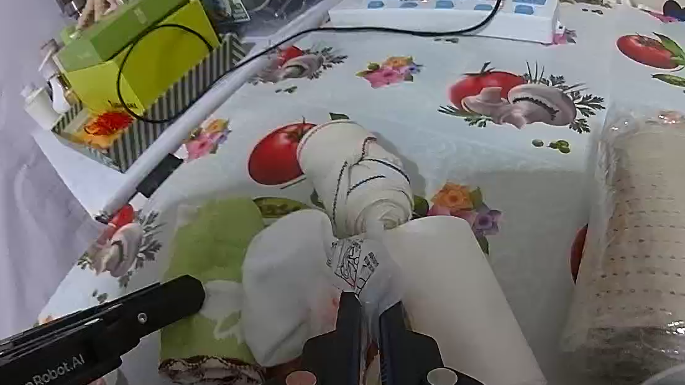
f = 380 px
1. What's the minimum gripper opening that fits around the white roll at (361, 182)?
Something like 45 mm.
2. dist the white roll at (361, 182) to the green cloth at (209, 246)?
That's roughly 94 mm.
